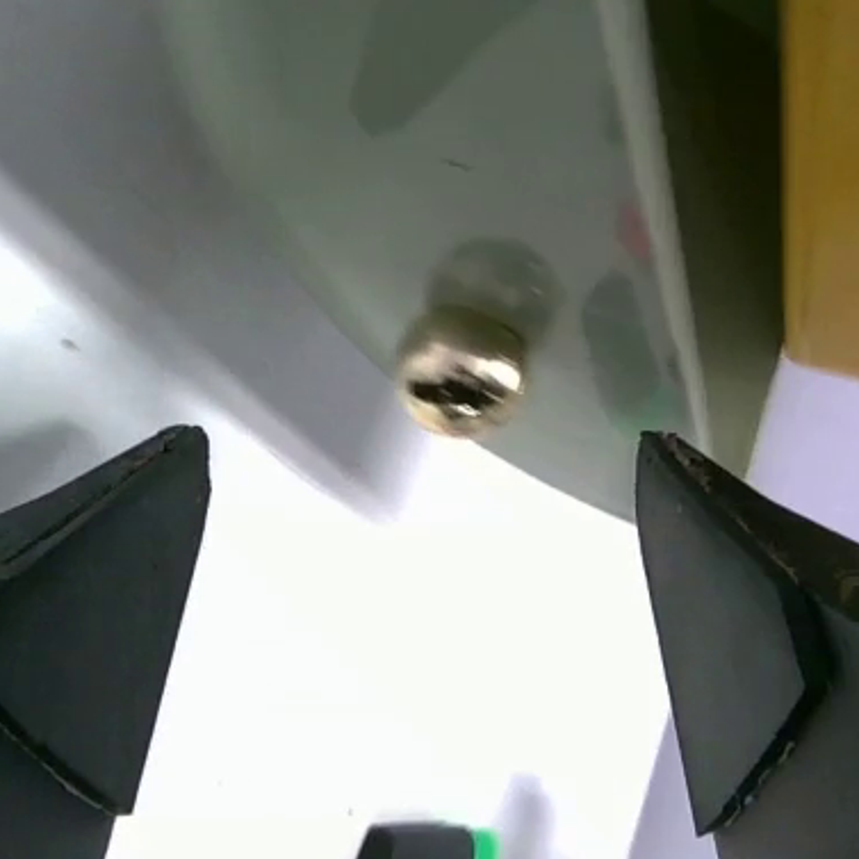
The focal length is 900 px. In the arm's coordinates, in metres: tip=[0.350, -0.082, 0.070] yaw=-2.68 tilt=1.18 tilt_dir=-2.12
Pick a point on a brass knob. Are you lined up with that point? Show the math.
Brass knob: pixel (463, 372)
Spot straight below the gripper: (160, 387)
Error right in the image ≈ 0.003 m
Error up in the image ≈ 0.013 m
Image right, in the arm's axes = (cos(yaw), sin(yaw)) = (cos(-2.68), sin(-2.68)) = (-0.895, -0.445)
Image up, in the arm's axes = (-sin(yaw), cos(yaw)) = (0.445, -0.895)
Move = error right × image right + error up × image up = 0.003 × (-0.895, -0.445) + 0.013 × (0.445, -0.895) = (0.003, -0.013) m
Target = tip + move = (0.350, -0.082) + (0.003, -0.013) = (0.353, -0.095) m
Distance to move = √(0.003² + (-0.013)²) = 0.013 m
Lined up (within 0.02 m)? 0.013 < 0.02, so yes
